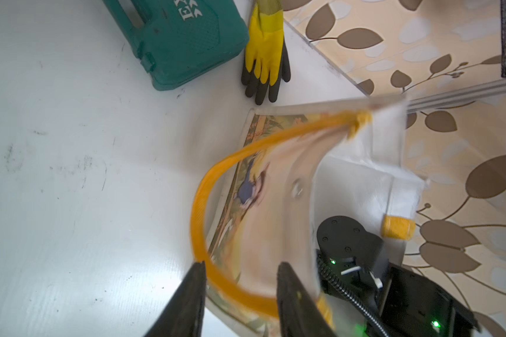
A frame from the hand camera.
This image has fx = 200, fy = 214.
[request] Where is the green tool case seen at (192, 34) left-right relative to the gripper fingers, and how far? Answer in cm. Roughly is fine. Return JSON. Use signs: + is right.
[reply] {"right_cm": -7}
[request] Find the depth of the green tool case seen at (192, 34). Answer in cm. Roughly is fine. Return JSON.
[reply] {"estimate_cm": 29}
[request] Where does the green tool case seen at (192, 34) lie vertically with respect to the gripper's line of approach, according to the wrist camera? Answer in cm. Roughly is fine. Return JSON. Use signs: + is up.
[reply] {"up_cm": 11}
